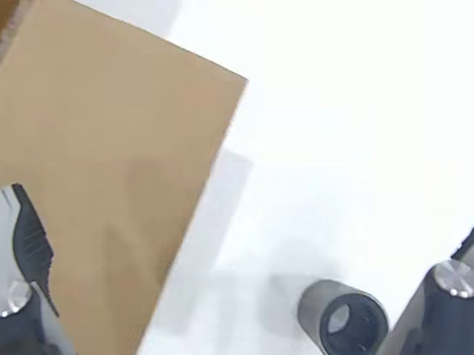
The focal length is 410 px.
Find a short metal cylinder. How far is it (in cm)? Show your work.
Pixel: (340, 319)
Edge pixels: (323, 353), (358, 290)
Size in the image = √((358 − 323)² + (353 − 290)²) = 72 px
Real size ≈ 4.7 cm
Depth = focal length × real size ÷ size in the image = 410 × 4.7 ÷ 72 = 26.8 cm
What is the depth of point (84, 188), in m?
0.192
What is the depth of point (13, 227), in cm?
9.8
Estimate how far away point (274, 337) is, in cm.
32.6
